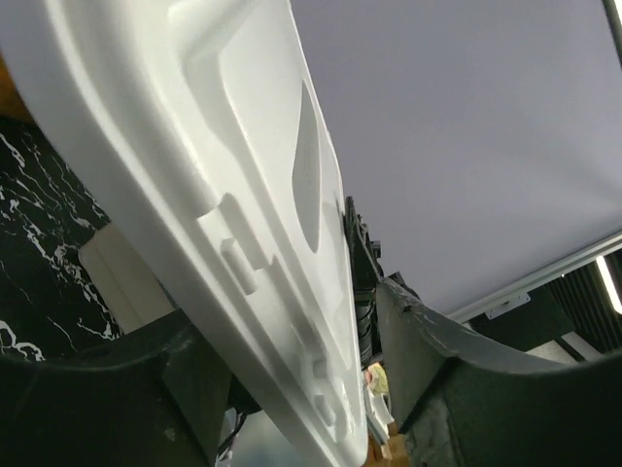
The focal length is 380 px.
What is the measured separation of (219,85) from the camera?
0.09 m

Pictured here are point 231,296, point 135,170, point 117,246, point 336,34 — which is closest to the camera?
point 135,170

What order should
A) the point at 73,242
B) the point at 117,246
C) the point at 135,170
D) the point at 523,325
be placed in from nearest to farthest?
the point at 135,170, the point at 117,246, the point at 73,242, the point at 523,325

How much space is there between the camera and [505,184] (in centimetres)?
81.4

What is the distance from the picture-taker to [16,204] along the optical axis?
1.554 ft

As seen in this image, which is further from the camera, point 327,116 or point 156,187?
point 327,116

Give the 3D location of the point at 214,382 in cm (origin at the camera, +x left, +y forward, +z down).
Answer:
(2.8, 10.7, 4.1)

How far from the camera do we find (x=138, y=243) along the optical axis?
0.07 meters

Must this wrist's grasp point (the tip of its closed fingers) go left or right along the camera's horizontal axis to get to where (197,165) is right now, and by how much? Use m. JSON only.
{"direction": "left", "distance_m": 0.020}

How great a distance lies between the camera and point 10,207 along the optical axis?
0.46m

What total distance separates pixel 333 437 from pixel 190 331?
0.263 feet

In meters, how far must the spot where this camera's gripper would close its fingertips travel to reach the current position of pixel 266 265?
0.06

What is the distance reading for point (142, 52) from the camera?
0.203 ft

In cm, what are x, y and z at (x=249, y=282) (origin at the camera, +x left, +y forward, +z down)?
(1.5, 8.9, 1.1)

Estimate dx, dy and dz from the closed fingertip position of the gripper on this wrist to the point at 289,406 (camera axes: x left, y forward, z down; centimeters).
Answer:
(0.5, -3.5, 3.2)

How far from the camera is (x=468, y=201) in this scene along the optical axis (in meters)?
0.83

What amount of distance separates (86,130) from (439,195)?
32.65 inches

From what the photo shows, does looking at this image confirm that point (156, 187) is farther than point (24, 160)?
No

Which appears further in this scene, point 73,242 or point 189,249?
point 73,242

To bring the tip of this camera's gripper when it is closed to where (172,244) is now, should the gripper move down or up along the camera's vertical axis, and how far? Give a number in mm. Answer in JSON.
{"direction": "up", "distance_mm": 18}

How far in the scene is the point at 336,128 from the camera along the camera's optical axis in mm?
790

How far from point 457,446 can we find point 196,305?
0.195 feet

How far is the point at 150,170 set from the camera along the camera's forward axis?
0.220 ft

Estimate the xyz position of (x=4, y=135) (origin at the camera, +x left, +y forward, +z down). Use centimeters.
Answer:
(42.0, 51.1, -13.8)

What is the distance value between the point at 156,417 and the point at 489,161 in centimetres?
86.2

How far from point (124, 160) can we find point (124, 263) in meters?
0.48

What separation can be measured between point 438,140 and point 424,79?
0.418 feet
